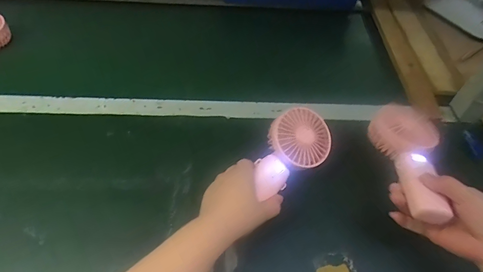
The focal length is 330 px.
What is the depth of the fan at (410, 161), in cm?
44.0
